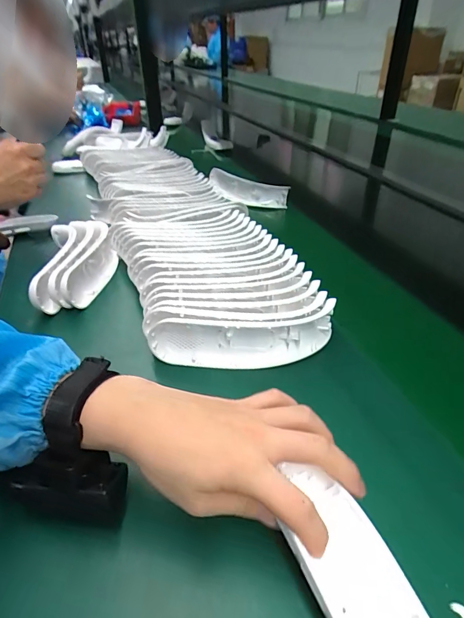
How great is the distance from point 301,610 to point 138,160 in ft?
2.865

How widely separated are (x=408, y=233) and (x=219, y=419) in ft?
5.791

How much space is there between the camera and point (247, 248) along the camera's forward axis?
0.533 m

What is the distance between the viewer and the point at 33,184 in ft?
1.918

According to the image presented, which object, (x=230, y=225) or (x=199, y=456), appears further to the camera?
(x=230, y=225)

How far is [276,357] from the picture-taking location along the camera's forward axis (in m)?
0.406

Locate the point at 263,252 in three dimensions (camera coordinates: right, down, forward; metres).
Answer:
(0.043, -0.077, 0.531)

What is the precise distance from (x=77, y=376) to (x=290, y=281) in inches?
10.67

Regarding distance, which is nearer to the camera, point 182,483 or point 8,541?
point 182,483

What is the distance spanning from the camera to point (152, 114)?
1269 millimetres

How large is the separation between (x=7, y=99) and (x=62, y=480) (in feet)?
4.087

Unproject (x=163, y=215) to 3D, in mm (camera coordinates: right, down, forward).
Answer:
(-109, -149, 620)

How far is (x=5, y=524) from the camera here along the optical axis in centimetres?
27.9

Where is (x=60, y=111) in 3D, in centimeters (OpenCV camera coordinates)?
(-54.2, -62.6, 123.4)

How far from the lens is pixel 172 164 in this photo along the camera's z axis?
34.07 inches

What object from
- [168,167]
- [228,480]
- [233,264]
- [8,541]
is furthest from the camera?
[168,167]

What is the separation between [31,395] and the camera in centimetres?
25.5

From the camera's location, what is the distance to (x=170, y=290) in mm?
436

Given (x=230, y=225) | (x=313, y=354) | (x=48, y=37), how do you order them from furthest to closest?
(x=48, y=37), (x=230, y=225), (x=313, y=354)

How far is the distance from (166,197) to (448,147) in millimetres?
814

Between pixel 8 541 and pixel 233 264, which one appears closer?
pixel 8 541

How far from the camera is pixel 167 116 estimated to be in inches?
60.64

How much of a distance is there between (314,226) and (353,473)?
0.609 metres
